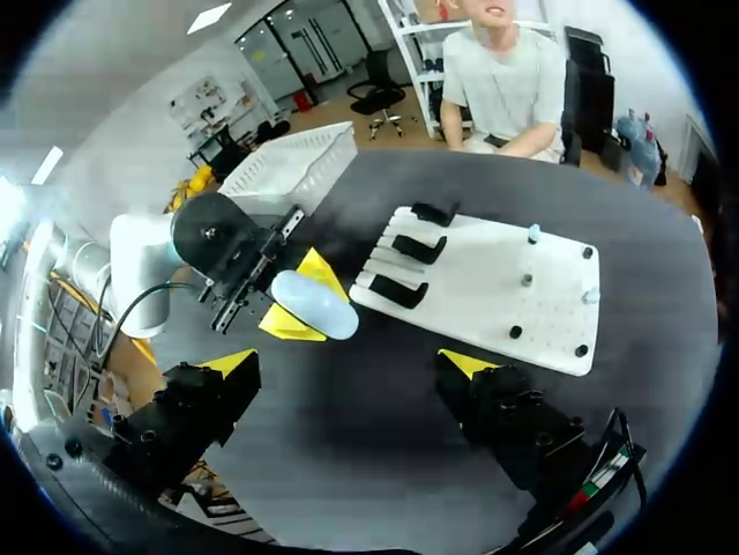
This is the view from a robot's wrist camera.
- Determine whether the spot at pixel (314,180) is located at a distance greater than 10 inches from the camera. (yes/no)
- yes
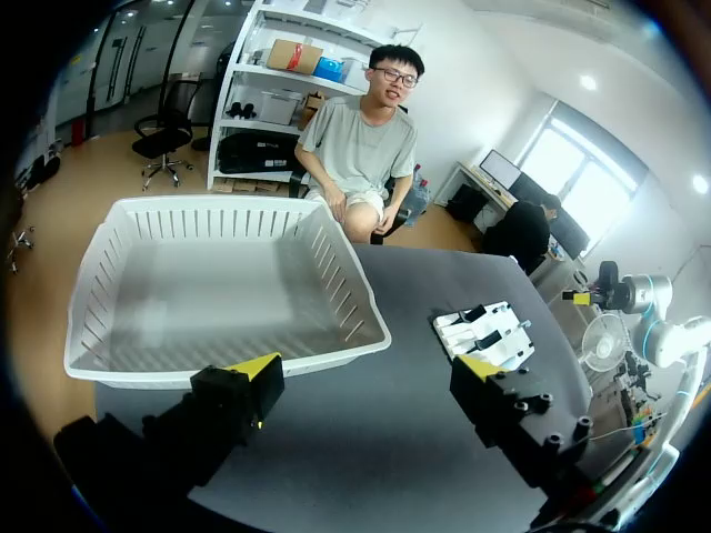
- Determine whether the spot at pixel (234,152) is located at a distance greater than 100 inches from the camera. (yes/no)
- no
